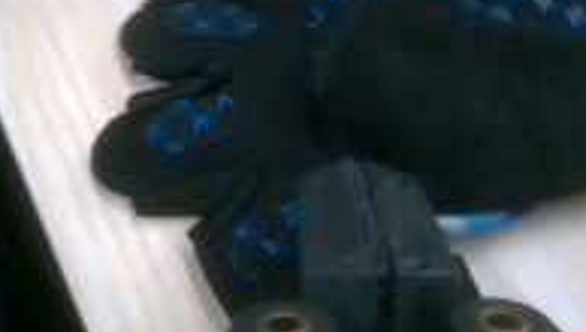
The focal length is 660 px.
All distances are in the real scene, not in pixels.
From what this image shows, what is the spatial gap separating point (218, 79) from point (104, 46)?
0.028 m

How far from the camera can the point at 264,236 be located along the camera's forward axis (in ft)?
0.322

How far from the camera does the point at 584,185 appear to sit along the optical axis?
121mm

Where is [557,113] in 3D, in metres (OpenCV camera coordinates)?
(0.049, -0.010, 0.123)

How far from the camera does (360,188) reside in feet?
0.309

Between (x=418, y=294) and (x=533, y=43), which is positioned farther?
(x=533, y=43)

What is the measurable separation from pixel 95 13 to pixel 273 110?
4.8cm

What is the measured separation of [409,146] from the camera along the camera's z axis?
0.121 m

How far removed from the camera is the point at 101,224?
0.122m

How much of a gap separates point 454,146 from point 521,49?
2.5 centimetres

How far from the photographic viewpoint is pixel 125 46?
0.138 m

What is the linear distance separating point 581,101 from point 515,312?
0.224 ft

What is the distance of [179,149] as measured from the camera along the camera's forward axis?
0.125 metres

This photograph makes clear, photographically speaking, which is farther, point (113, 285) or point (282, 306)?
point (113, 285)

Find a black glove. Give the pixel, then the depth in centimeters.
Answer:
(499, 37), 13.0 centimeters

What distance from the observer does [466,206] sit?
0.121 meters

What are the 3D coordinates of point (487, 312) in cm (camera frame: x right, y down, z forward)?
(2.1, 1.6, 7.1)

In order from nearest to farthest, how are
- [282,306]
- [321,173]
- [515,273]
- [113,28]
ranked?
1. [282,306]
2. [321,173]
3. [515,273]
4. [113,28]
